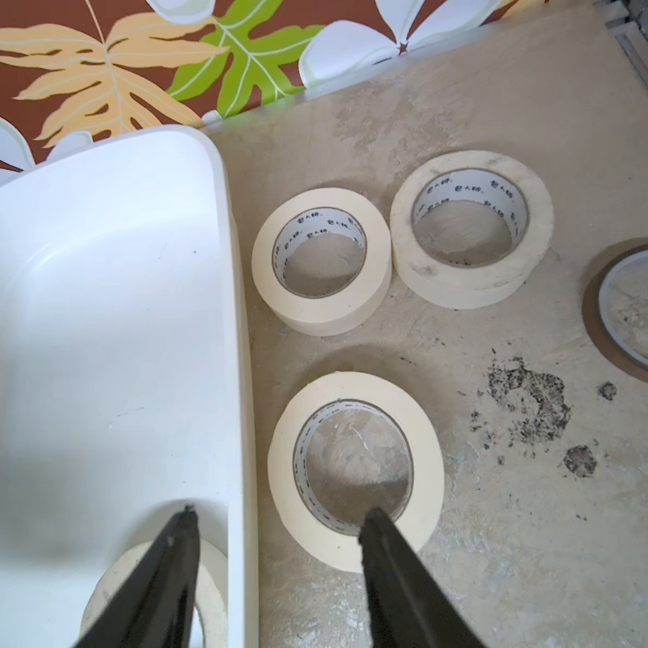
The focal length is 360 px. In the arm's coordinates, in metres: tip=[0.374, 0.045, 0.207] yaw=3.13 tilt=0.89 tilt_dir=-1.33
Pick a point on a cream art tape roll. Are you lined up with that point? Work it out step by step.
Cream art tape roll: at (318, 212)
Spot straight below the gripper: (354, 503)
Offset right in the image ≈ -0.012 m
Offset up in the image ≈ 0.220 m
Image right, in the arm's axes = (cos(yaw), sin(yaw)) = (cos(3.13), sin(3.13)) = (-1.000, 0.012)
Image up, in the arm's axes = (-sin(yaw), cos(yaw)) = (-0.012, -1.000)
Move = offset right * image right + offset up * image up = -0.012 * (-1.000, 0.012) + 0.220 * (-0.012, -1.000) = (0.009, -0.220) m
Target = tip + move = (0.374, 0.045) + (0.009, -0.220) = (0.383, -0.175) m
Distance to move = sqrt(0.009^2 + (-0.220)^2) = 0.220 m
Lined up (within 0.02 m)? 0.220 >= 0.02, so no
